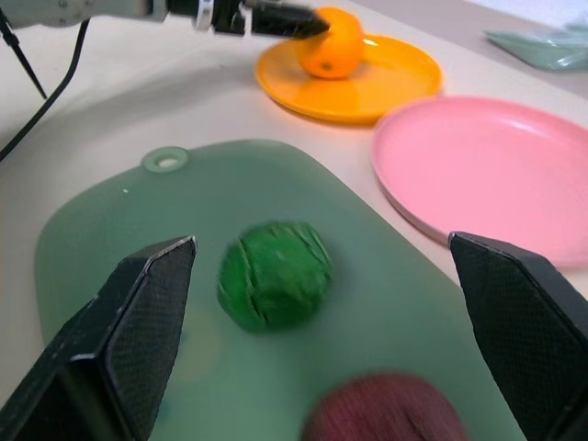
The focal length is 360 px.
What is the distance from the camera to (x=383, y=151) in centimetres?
30.5

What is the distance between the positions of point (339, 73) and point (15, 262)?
1.104ft

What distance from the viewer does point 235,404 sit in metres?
0.171

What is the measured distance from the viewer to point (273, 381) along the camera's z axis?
179 millimetres

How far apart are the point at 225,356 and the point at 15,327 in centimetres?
12.1

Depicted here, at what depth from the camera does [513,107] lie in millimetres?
338

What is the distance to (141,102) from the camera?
0.374 meters

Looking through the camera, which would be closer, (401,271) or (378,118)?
(401,271)

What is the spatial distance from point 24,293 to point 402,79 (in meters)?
0.396

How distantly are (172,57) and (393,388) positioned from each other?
0.453m

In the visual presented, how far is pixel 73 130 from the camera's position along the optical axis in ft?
1.103

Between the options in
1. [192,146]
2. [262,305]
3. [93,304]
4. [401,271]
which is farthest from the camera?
[192,146]

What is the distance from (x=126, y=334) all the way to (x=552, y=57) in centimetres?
58.5

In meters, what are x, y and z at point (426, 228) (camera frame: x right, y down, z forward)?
(0.094, 0.006, 0.248)

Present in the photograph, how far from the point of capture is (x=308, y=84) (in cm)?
39.5

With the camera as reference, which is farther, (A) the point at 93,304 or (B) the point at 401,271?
(B) the point at 401,271

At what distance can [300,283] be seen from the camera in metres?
0.173

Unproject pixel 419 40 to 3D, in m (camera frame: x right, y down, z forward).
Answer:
(0.178, -0.246, 0.493)

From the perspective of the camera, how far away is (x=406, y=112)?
337mm

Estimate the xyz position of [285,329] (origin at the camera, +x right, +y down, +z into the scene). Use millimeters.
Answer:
(-2, 60, 199)

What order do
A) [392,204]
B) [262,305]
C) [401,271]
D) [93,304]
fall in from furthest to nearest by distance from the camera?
[392,204] > [401,271] > [262,305] > [93,304]

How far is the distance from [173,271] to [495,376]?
7.5 centimetres

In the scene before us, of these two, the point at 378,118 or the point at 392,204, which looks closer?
the point at 392,204
